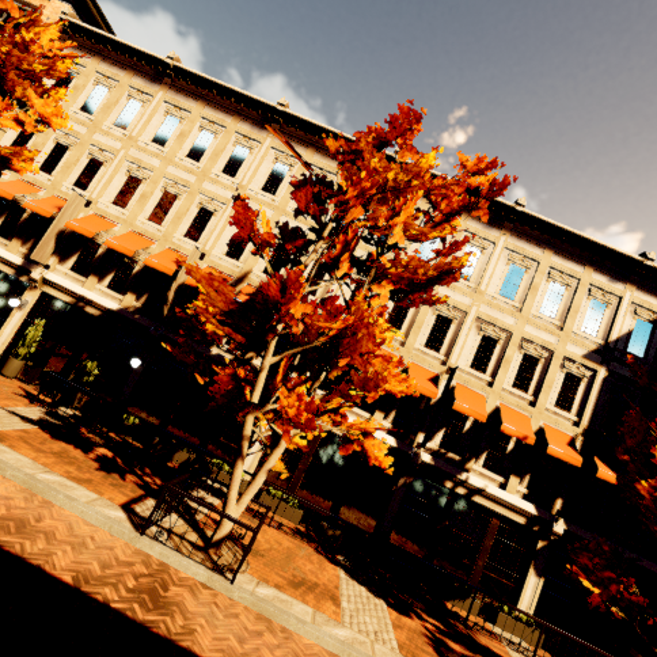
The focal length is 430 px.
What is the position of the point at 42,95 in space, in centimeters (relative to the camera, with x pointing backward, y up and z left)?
(-1172, 641, 781)

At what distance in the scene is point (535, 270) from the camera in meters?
16.3

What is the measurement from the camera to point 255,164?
55.7ft

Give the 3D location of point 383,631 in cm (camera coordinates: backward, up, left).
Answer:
(-950, -640, -118)

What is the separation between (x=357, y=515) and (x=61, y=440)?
9225 mm

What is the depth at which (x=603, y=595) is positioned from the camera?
368 inches

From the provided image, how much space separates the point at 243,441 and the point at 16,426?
6024mm

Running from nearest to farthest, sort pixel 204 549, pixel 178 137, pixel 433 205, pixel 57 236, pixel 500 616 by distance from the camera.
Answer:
1. pixel 204 549
2. pixel 433 205
3. pixel 500 616
4. pixel 57 236
5. pixel 178 137

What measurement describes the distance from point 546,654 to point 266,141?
64.9ft

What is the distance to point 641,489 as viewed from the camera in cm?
948

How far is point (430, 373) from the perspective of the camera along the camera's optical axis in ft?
50.5

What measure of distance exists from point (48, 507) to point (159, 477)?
4.22 m

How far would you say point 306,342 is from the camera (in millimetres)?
10041

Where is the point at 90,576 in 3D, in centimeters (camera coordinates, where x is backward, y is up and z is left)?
(-691, -378, 365)

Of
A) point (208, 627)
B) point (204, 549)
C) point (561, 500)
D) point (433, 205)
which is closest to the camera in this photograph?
point (208, 627)

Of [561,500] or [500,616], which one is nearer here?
[500,616]

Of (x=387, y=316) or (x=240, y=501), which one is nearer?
(x=240, y=501)

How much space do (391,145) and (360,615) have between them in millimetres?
10662

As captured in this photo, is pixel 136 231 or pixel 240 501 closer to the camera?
pixel 240 501

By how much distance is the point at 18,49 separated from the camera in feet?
35.9

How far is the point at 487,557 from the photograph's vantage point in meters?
14.6

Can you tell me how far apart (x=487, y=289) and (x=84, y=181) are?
53.4 ft

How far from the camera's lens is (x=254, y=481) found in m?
9.72
